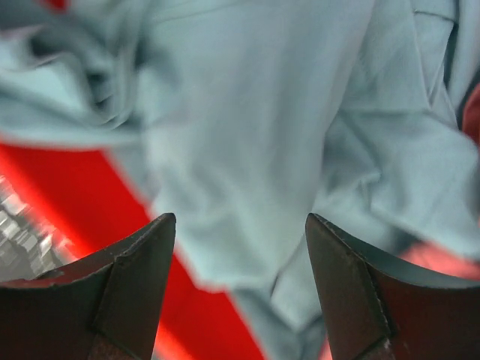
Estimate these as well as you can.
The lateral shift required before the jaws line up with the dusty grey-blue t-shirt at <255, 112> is 0.9cm right.
